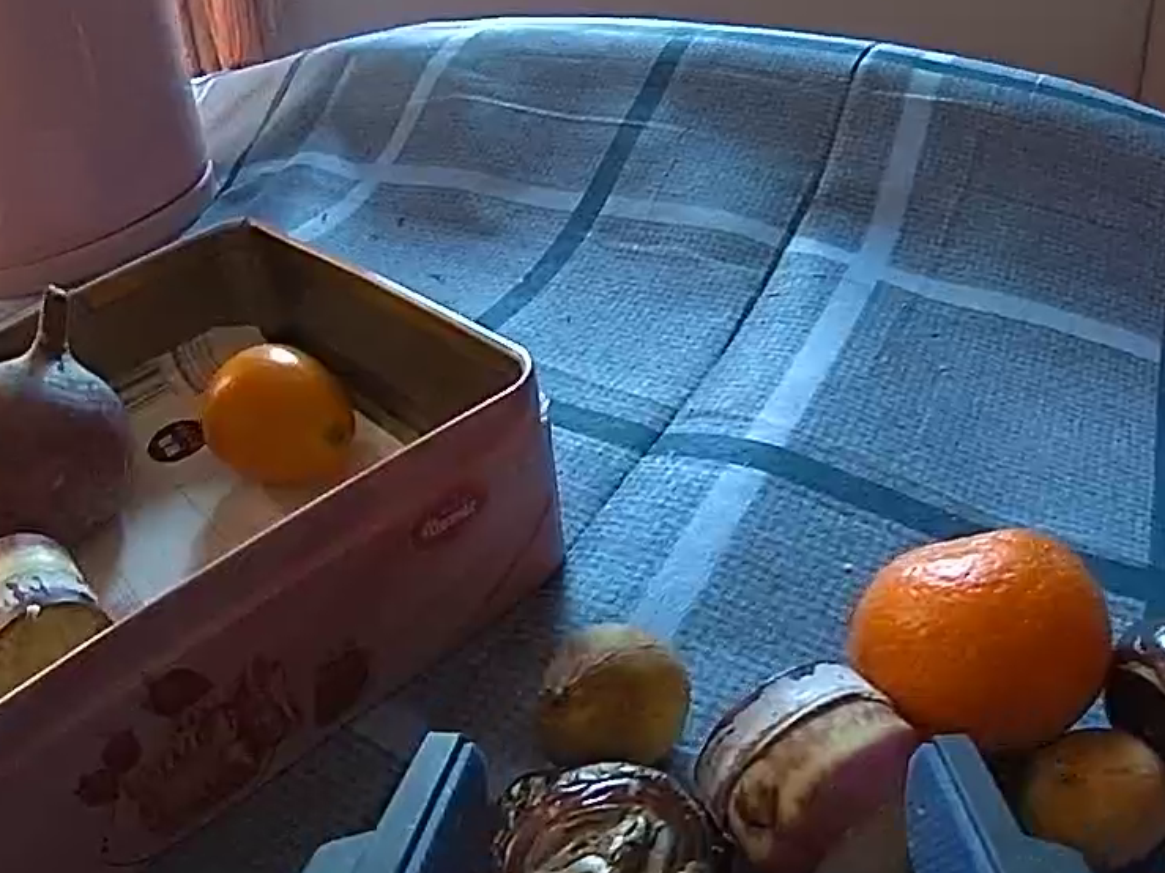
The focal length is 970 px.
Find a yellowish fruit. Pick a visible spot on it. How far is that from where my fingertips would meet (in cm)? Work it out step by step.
Where the fingertips would meet: pixel (697, 771), depth ≈ 12.9 cm
Yellowish fruit: pixel (614, 689), depth ≈ 16.1 cm
Ahead = object depth - fingertip depth = 16.1 - 12.9 = 3.2 cm
Right of the fingertips ≈ -1.4 cm
Down from the fingertips ≈ -0.5 cm
Distance = sqrt(ahead^2 + right^2 + down^2) = sqrt(3.2^2 + (-1.4)^2 + (-0.5)^2) = 3.5 cm
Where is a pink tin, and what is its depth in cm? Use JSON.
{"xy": [177, 744], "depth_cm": 14.8}
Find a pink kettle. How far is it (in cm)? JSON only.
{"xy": [35, 35], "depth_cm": 29.3}
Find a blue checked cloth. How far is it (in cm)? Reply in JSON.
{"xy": [839, 303], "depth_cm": 28.5}
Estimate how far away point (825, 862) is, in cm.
13.4
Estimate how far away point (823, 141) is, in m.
0.33
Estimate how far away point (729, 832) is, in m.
0.14
